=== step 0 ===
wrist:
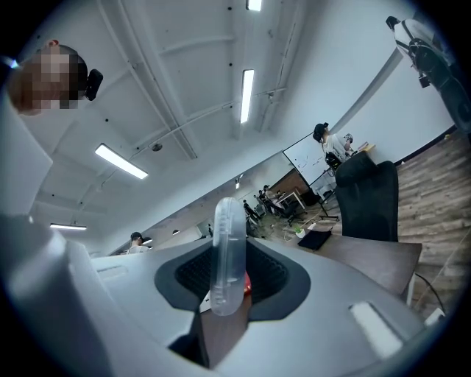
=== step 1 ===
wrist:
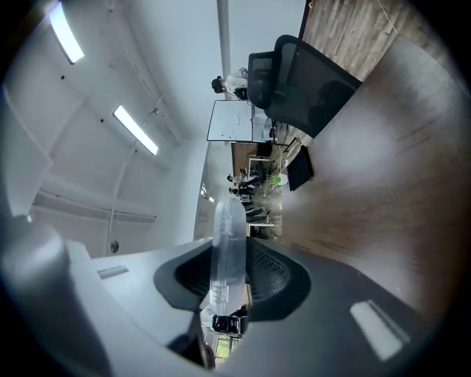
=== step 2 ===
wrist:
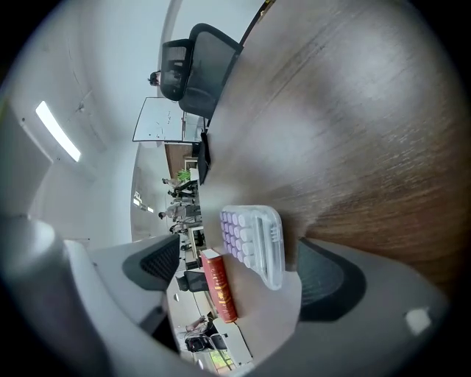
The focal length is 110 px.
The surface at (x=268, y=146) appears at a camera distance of 0.13 m.
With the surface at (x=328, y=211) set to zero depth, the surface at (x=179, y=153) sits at 3.96 m.
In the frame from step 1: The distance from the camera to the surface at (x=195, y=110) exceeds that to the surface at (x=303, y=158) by 2.17 m.
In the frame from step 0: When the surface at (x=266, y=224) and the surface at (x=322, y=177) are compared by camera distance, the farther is the surface at (x=266, y=224).
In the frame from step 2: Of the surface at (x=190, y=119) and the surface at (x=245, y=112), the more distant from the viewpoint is the surface at (x=190, y=119).
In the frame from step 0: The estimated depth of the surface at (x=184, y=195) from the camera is 3.23 m.
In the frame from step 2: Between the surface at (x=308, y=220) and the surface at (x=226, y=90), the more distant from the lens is the surface at (x=226, y=90).
